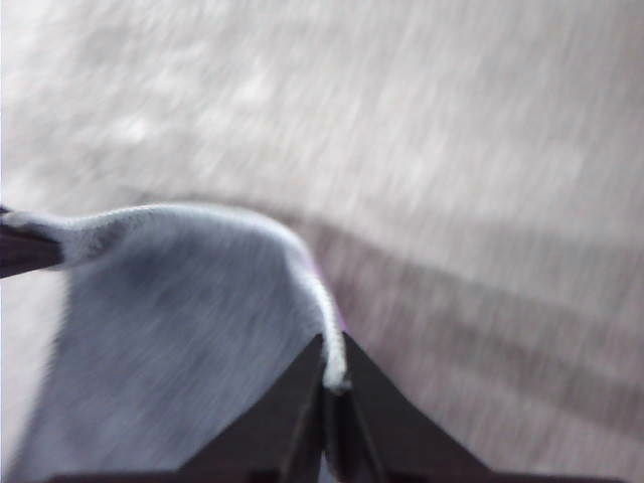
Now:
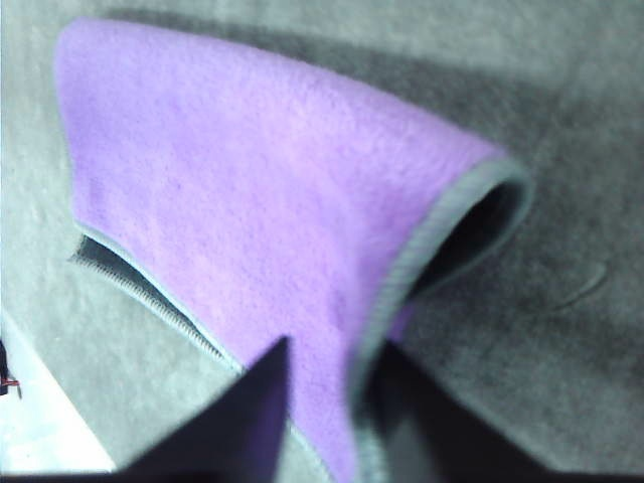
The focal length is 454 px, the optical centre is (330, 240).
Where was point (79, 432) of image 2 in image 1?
out of view
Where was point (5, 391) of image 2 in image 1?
out of view
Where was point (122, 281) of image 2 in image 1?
out of view
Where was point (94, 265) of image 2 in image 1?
out of view
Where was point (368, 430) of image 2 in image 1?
moved
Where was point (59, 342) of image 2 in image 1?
out of view
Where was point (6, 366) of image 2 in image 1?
out of view
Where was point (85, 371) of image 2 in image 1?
out of view
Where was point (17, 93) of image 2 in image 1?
out of view
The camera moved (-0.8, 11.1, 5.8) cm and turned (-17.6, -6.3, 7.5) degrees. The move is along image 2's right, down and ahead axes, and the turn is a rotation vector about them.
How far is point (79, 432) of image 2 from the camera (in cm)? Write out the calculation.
Same point in image 1: out of view, so can't triangulate
Depth by eye: about 34.5 cm
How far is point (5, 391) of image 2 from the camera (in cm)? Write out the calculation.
Same point in image 1: out of view, so can't triangulate
Depth by eye: about 49.9 cm
